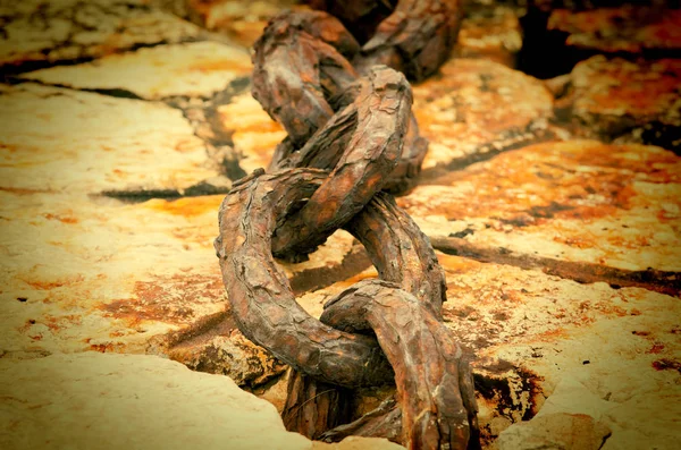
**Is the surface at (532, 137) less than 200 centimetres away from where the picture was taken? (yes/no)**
Yes

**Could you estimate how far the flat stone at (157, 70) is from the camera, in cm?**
About 96.0 centimetres

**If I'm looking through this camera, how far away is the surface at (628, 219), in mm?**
About 756 millimetres

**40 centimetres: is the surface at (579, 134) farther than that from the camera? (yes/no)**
Yes

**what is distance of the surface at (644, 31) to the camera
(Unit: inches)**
About 38.9 inches

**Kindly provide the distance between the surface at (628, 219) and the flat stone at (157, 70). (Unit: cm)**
About 46.9 centimetres

